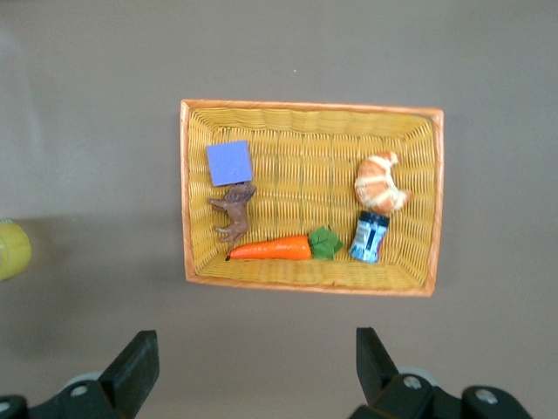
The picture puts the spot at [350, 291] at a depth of 21 inches.
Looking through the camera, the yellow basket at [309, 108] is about 19 inches away.
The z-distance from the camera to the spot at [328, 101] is 22 inches.
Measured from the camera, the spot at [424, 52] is 21 inches away.
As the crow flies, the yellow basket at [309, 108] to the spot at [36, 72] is 19 inches.
